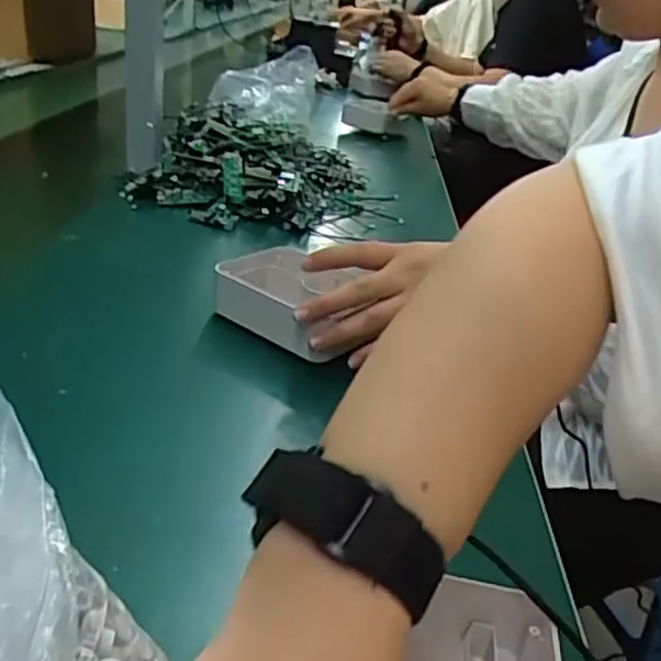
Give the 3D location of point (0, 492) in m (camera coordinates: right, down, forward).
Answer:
(-0.130, 0.064, 0.269)

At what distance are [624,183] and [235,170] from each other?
60.9 cm

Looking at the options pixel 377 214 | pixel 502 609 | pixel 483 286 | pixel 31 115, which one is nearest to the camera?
pixel 483 286

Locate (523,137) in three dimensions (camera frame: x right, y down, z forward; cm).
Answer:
(31.6, -31.6, 112.1)

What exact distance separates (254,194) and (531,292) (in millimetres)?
571

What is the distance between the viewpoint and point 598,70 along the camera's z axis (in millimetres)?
977

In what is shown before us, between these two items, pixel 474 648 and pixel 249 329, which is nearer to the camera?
pixel 474 648

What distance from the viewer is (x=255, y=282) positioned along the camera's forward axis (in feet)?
1.789

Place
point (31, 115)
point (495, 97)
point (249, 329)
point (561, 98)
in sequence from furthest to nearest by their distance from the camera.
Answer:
point (31, 115) → point (495, 97) → point (561, 98) → point (249, 329)

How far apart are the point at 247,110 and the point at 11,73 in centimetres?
50.5

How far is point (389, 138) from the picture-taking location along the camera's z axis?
4.175ft

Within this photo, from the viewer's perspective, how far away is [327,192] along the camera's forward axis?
0.859m

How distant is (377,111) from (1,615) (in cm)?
122.4

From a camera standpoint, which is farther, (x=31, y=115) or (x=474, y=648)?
(x=31, y=115)

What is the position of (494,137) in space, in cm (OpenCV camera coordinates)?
(29.5, -34.6, 123.0)

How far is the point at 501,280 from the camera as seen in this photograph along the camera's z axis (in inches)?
10.56

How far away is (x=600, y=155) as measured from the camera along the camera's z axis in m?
0.270

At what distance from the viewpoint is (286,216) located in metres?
0.789

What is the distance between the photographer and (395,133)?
4.208ft

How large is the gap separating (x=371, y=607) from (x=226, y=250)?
60.7cm

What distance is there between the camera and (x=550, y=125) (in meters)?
1.055

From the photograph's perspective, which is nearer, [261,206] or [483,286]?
[483,286]

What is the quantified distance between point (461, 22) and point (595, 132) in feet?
4.533
